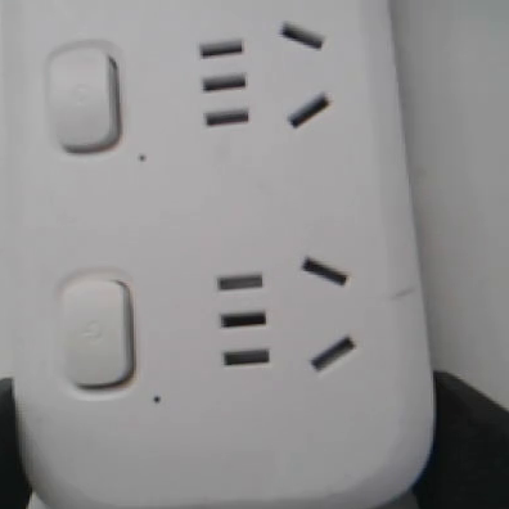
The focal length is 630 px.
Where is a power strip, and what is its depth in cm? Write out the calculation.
Location: (223, 363)
Opposite edges: (21, 264), (416, 254)
Span in the image = √((416 - 21)² + (264 - 254)²) = 395 px
Physical span ≈ 6.5 cm
Depth = focal length × physical span / span in the image = 630 × 6.5 / 395 = 10.4 cm
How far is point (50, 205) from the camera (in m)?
0.11
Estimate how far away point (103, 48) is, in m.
0.11
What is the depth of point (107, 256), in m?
0.10
